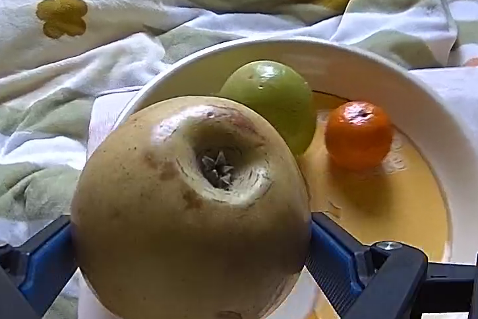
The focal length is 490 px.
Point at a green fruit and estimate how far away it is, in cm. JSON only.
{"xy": [270, 88], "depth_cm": 22.5}
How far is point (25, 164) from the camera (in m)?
0.463
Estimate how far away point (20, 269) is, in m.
0.099
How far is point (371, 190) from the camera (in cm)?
24.3
